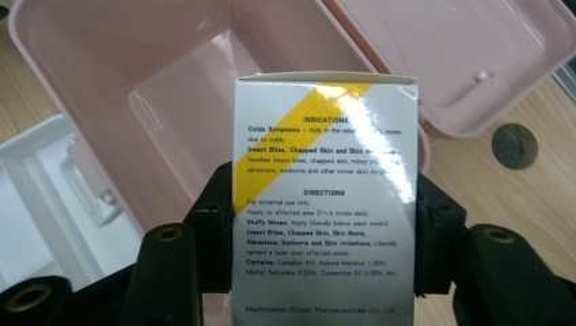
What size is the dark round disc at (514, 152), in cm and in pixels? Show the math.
True size ≈ 4.8 cm
Edge pixels: (514, 124), (514, 169)
Size in pixels = 169 − 124 = 45 px
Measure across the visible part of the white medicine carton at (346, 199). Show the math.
True size ≈ 4.7 cm
Edge pixels: (232, 198), (414, 200)
Size in pixels = √((414 − 232)² + (200 − 198)²) = 182 px
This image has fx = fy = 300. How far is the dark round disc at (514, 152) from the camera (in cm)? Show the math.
Distance from the camera = focal length × true size ÷ size in pixels = 300 × 4.8 ÷ 45 = 32.0 cm
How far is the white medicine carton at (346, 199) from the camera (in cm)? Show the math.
Distance from the camera = focal length × true size ÷ size in pixels = 300 × 4.7 ÷ 182 = 7.7 cm
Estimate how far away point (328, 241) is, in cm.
7.5
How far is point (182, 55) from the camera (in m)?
0.294
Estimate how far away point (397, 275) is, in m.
0.076
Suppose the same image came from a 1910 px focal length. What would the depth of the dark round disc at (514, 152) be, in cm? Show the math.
Distance from the camera = focal length × true size ÷ size in pixels = 1910 × 4.8 ÷ 45 = 203.7 cm
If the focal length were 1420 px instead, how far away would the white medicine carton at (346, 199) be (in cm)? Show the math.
Distance from the camera = focal length × true size ÷ size in pixels = 1420 × 4.7 ÷ 182 = 36.7 cm
